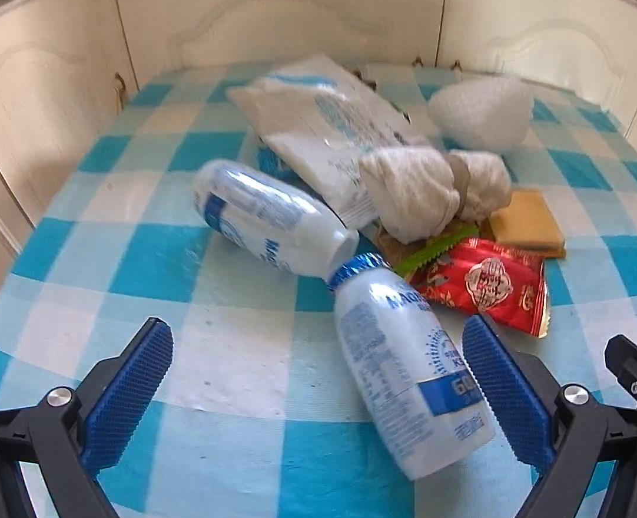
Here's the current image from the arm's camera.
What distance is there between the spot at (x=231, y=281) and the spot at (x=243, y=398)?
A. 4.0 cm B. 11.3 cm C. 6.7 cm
C.
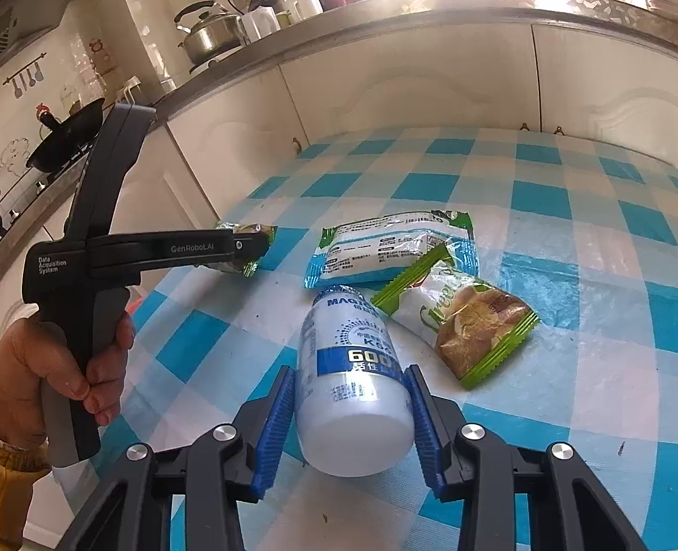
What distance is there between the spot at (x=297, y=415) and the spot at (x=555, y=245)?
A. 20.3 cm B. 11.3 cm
A.
